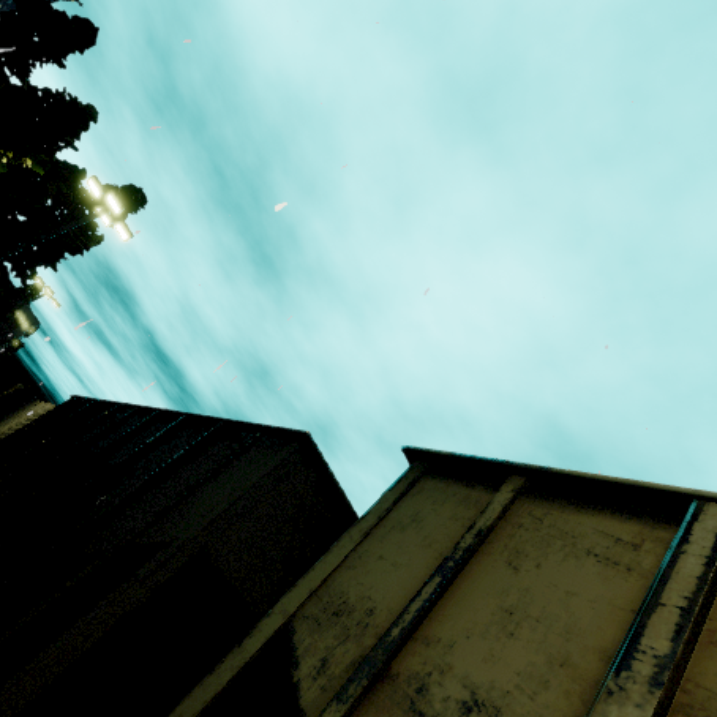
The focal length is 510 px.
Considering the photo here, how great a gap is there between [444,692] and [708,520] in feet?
3.42

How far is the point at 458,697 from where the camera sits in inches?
62.7

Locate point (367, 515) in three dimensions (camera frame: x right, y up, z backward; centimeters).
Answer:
(5, -85, -267)

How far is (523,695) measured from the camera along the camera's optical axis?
1510 mm

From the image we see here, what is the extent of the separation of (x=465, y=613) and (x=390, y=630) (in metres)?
0.29

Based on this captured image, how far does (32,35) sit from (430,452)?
34.5 m

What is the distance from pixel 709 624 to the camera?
4.81 ft

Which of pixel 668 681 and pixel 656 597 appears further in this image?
pixel 656 597

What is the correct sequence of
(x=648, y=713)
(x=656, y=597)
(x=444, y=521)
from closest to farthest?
(x=648, y=713) → (x=656, y=597) → (x=444, y=521)

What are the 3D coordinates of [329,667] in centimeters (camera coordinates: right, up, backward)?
(-11, -121, -192)

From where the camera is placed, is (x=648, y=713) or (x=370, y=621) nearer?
(x=648, y=713)

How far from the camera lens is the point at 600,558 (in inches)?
71.8

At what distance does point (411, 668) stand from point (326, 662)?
0.38m

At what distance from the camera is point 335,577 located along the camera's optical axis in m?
2.37

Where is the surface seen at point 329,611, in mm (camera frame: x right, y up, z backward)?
(-129, -1127, -2181)

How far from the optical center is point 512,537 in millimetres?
2098

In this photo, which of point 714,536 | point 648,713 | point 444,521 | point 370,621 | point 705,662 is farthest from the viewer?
point 444,521

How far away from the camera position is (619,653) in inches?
56.1

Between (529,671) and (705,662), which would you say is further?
(529,671)

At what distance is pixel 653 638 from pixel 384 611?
0.99 metres

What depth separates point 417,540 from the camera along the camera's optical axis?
2.34 meters

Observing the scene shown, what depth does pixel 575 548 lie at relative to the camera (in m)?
1.91

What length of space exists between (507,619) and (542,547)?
13.6 inches
